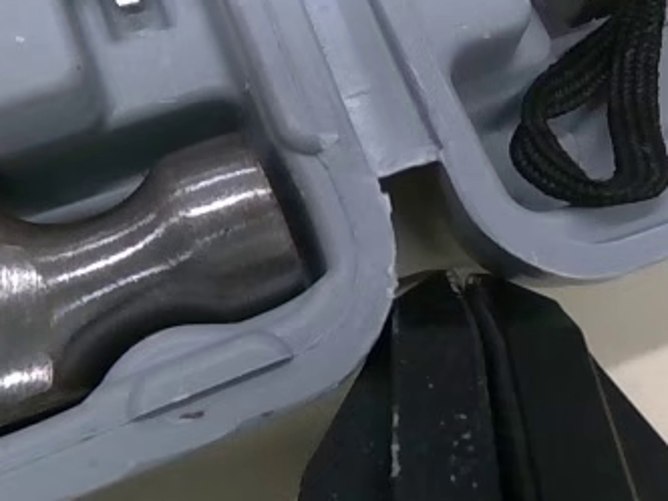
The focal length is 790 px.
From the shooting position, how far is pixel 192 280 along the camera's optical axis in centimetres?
8.6

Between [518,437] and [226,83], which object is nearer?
[518,437]

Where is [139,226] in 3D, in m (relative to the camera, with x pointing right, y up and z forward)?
(-0.021, 0.003, 0.086)

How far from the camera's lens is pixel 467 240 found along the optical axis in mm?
94

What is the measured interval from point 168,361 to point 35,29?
0.043 m

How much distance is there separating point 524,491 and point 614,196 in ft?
0.136

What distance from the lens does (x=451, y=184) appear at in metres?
0.090

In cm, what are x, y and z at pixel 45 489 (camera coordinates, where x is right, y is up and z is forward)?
(-2.8, -2.4, 8.0)

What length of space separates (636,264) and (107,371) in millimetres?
59

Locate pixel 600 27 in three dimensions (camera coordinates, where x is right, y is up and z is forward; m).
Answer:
(0.036, 0.030, 0.102)

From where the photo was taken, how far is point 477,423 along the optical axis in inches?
2.63

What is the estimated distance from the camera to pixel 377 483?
0.213ft

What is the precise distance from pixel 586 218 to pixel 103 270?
0.054m

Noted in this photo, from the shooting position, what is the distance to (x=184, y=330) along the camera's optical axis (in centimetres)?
8.4

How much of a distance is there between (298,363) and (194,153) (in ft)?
0.088

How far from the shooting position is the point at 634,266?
0.284 ft

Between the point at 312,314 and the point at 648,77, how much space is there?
53mm

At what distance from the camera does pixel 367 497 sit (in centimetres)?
6.4

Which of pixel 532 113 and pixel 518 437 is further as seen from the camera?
pixel 532 113

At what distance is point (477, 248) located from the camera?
0.092m
